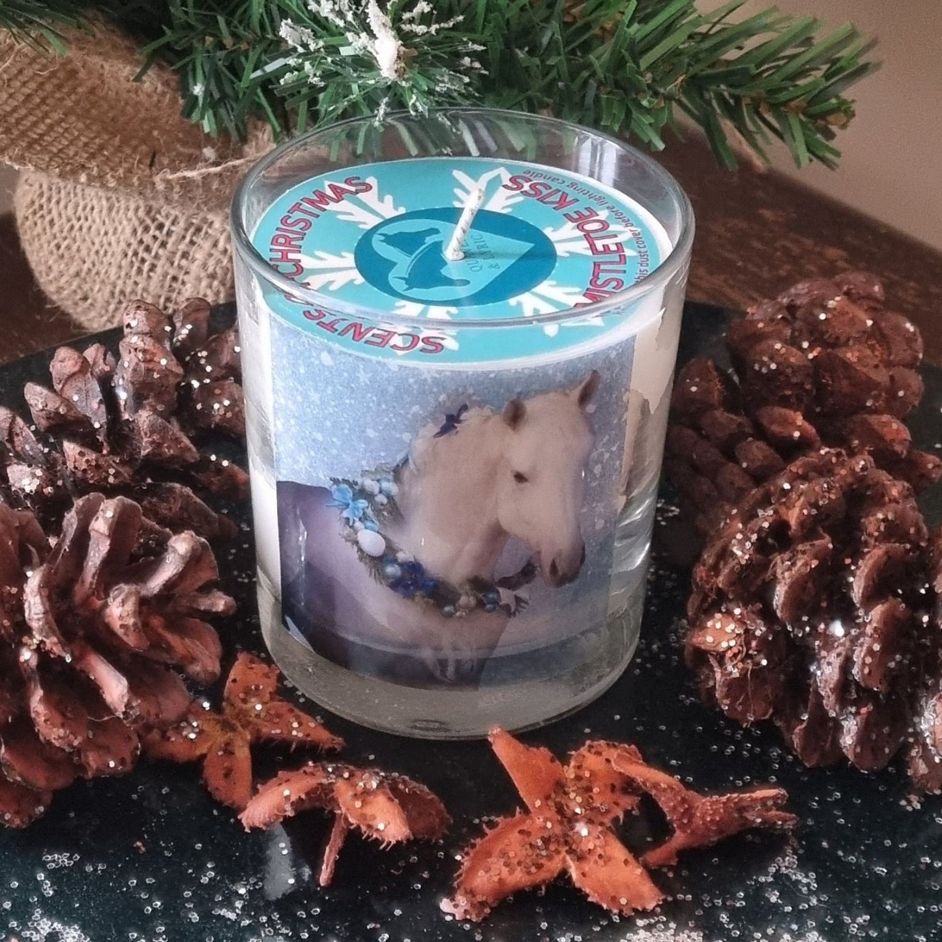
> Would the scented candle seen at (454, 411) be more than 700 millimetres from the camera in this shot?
No
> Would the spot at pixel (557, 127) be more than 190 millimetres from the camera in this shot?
Yes
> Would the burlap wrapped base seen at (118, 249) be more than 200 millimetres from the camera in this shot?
Yes
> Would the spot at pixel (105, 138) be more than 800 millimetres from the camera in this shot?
No
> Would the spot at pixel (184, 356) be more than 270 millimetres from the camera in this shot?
Yes
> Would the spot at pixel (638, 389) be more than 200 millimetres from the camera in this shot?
Yes
